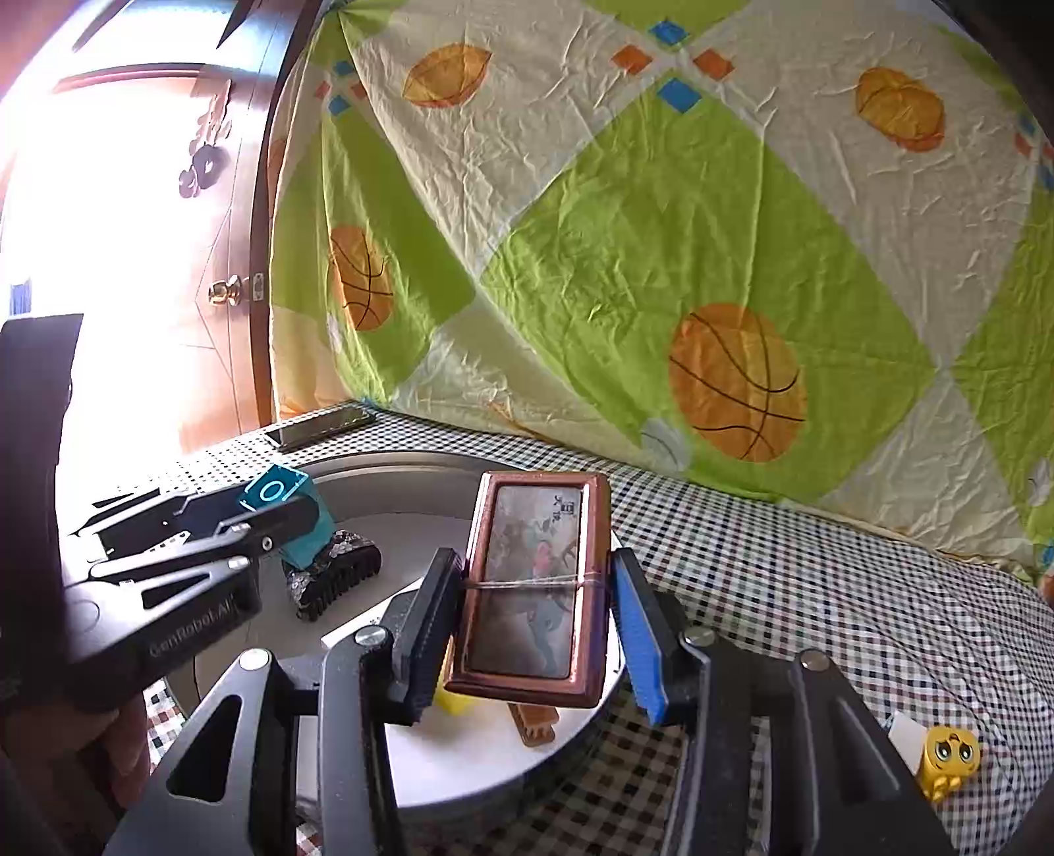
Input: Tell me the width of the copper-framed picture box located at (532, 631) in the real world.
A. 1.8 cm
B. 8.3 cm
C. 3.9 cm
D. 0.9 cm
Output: C.
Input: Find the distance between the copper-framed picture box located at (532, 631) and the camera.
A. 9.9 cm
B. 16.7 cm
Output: A.
